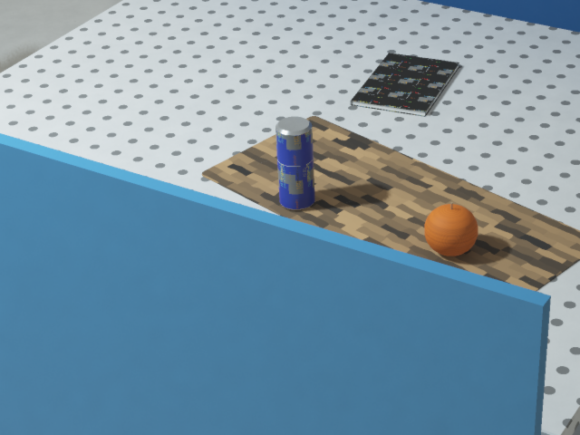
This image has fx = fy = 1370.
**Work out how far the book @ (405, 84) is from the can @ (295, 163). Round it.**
0.4 m

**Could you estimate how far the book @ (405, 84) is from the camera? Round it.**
2.3 m

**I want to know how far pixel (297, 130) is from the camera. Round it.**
2.0 m

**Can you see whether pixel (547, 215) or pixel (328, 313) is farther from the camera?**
pixel (547, 215)

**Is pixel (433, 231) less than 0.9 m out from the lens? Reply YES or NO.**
NO

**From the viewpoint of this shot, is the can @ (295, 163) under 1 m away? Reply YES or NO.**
NO

